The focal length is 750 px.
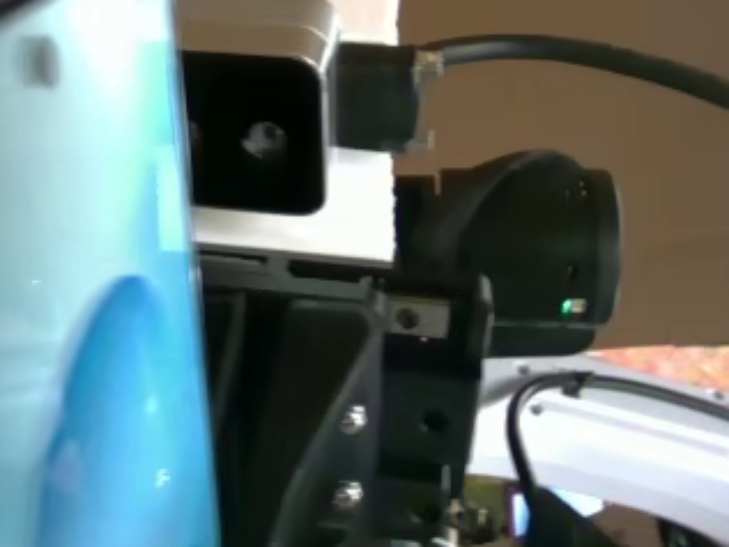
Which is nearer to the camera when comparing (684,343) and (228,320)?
(228,320)

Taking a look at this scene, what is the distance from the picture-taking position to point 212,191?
0.528 feet

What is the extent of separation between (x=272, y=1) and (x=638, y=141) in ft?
2.820

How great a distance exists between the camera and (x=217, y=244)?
0.565 feet

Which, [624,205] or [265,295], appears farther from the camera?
[624,205]

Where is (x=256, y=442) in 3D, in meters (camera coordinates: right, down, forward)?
(-0.020, 0.032, 0.140)

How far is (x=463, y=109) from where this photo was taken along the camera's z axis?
0.942 m

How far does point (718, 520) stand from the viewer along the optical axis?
1.160ft

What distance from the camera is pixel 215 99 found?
14.2cm

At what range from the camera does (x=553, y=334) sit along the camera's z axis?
257mm

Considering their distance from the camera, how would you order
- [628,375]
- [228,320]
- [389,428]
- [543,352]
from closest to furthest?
1. [228,320]
2. [389,428]
3. [543,352]
4. [628,375]

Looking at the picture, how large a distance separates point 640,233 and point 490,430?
0.708 meters

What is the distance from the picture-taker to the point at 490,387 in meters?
0.311

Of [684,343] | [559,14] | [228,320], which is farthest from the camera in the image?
[684,343]

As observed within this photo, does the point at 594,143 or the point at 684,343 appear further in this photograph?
the point at 684,343

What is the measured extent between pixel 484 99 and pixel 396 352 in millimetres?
794

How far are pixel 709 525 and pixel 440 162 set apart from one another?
2.181 feet

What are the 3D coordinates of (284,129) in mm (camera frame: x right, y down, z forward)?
(-16, -28, 146)

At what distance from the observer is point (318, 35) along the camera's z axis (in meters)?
0.136

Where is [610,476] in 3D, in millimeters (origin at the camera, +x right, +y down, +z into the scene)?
(109, 90, 339)

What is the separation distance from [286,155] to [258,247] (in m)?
0.029

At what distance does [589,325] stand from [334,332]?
0.122 meters

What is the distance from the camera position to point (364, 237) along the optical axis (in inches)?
6.82
